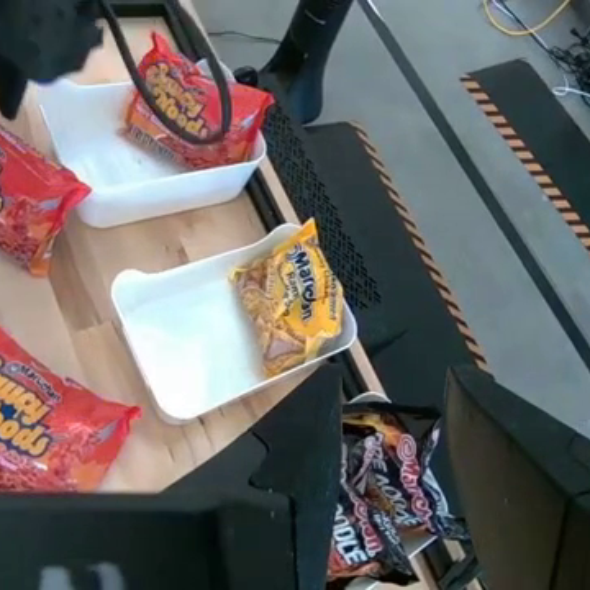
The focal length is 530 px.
**The yellow packet at pixel column 290, row 289, left of the hand or right of it?**
left

**How far ahead along the tool axis is the yellow packet at pixel column 290, row 289 from the TCP? Round it.**
around 37 centimeters

